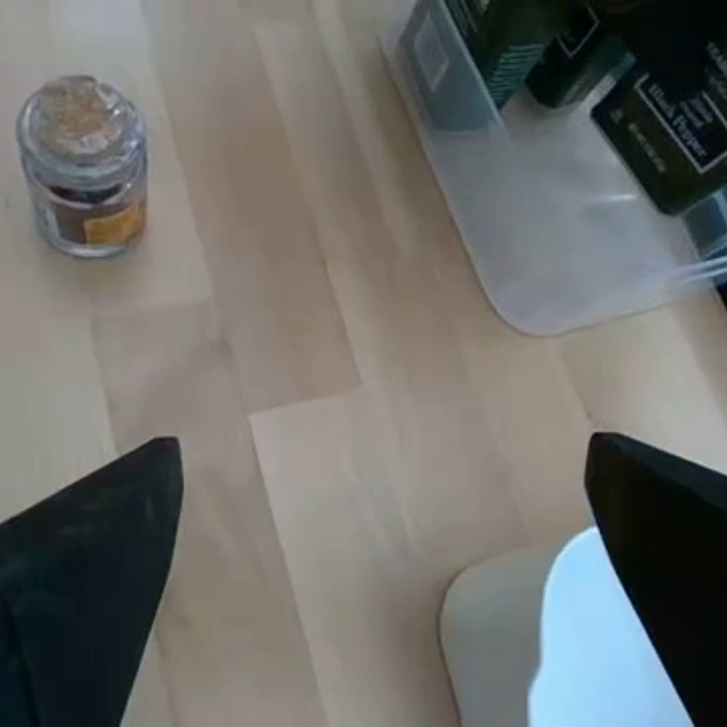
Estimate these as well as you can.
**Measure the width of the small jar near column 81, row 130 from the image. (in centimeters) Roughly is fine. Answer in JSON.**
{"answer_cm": 4}

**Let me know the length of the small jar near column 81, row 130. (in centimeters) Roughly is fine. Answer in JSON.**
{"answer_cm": 6}

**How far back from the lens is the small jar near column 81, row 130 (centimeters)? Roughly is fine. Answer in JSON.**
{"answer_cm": 20}

